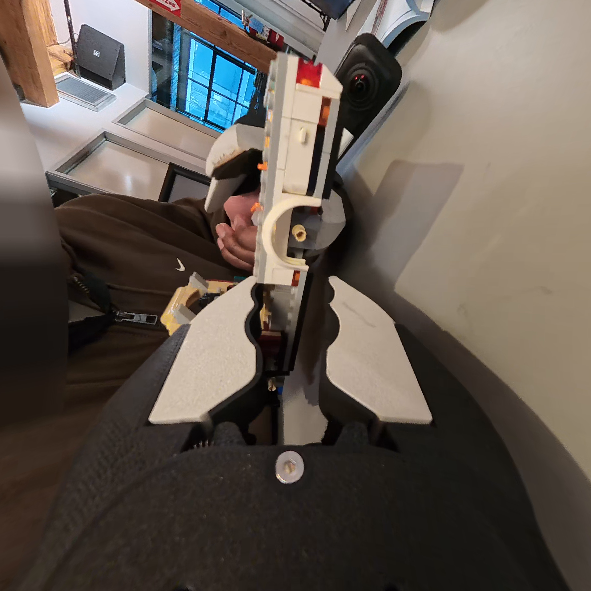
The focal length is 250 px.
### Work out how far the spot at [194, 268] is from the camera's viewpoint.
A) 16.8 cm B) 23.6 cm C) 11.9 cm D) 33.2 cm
D

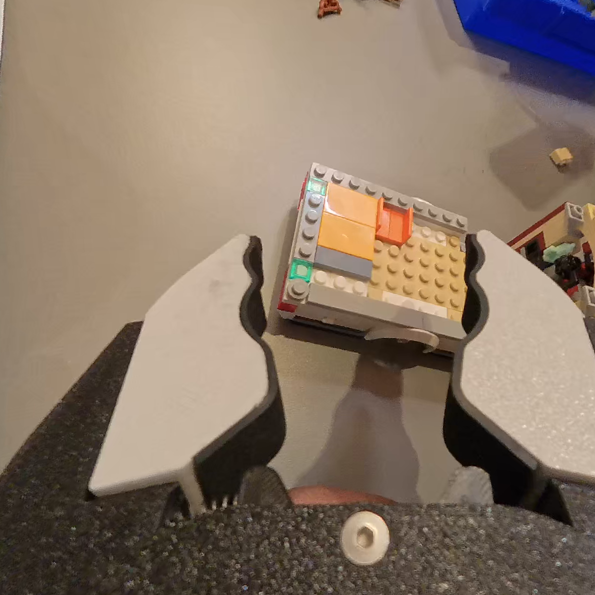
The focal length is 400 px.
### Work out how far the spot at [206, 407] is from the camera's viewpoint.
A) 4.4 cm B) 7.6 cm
B

